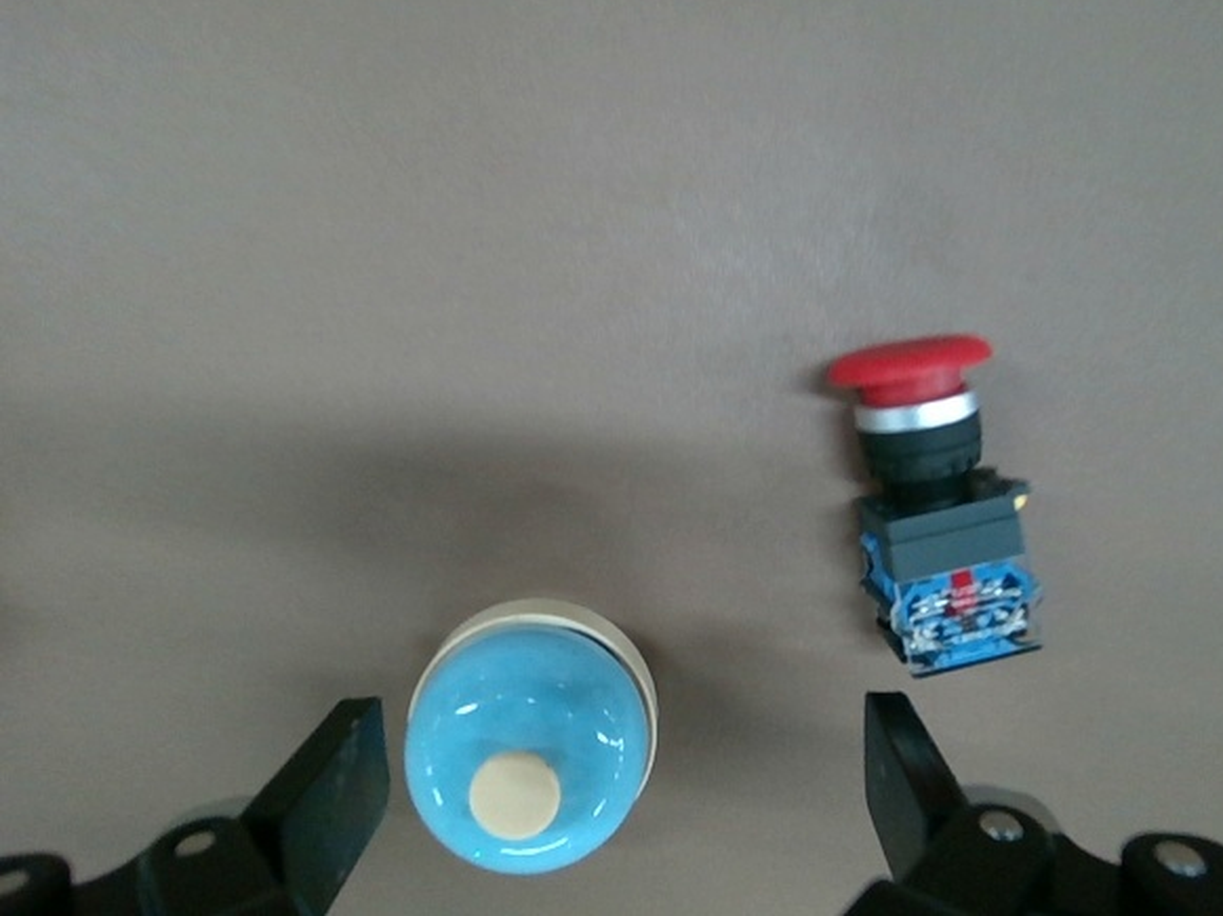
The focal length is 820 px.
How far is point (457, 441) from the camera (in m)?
0.208
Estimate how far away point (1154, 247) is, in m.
0.211
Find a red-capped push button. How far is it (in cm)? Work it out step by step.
Position in the image: (918, 369)
Opposite edges: (837, 385), (989, 358)
Size in pixels = √((989 − 837)² + (385 − 358)²) = 154 px
Actual size ≈ 3.4 cm
Distance = focal length × actual size ÷ size in pixels = 820 × 3.4 ÷ 154 = 18.1 cm
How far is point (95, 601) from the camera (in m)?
0.208
